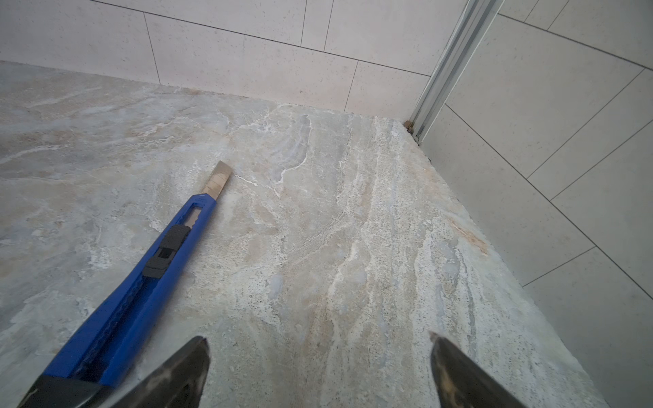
* **the slim blue plastic utility knife offset from the gripper tips along pointing direction:** 0.014 m
* **sideways and up-down TCP shift to the slim blue plastic utility knife:** 0.120 m to the left; 0.033 m down
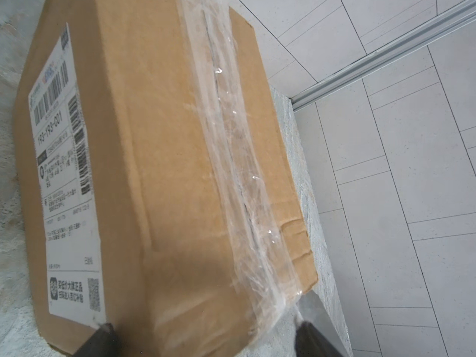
* **the white shipping label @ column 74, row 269 offset from the gripper tips along pointing direction:** 0.029 m
* **sideways and up-down TCP shift to the white shipping label:** 0.060 m to the left; 0.005 m up
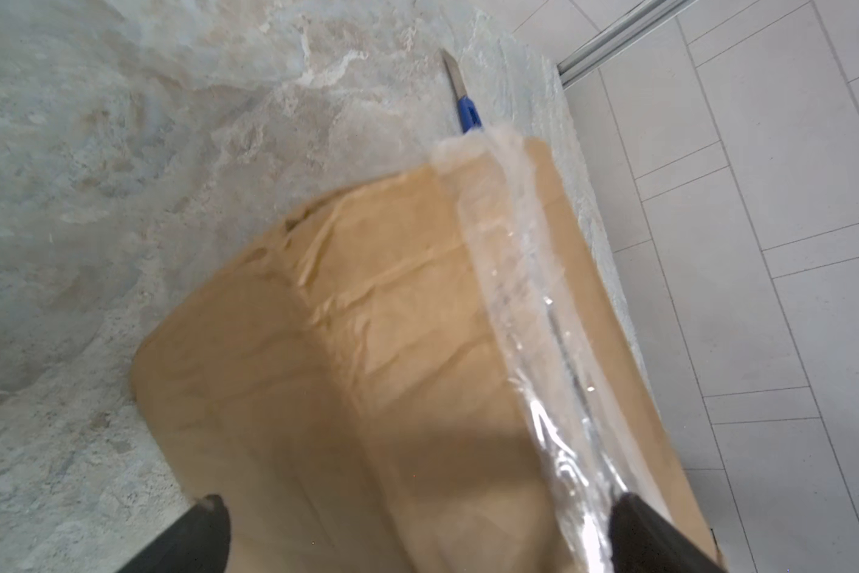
* **the blue utility knife offset from the gripper tips along pointing direction:** 0.397 m
* **sideways and up-down TCP shift to the blue utility knife:** 0.058 m to the right; 0.043 m up
